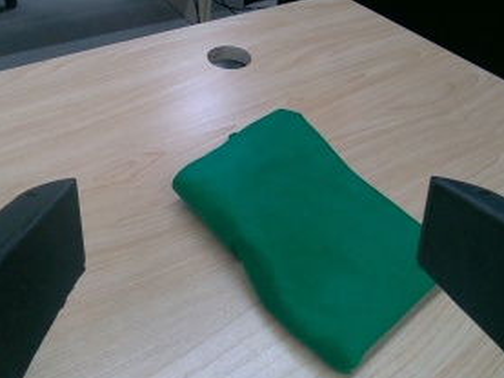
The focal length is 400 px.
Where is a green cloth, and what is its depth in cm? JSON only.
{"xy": [321, 237], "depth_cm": 24.8}
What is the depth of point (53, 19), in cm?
167.7
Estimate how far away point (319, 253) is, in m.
0.24
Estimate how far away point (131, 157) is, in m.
0.32
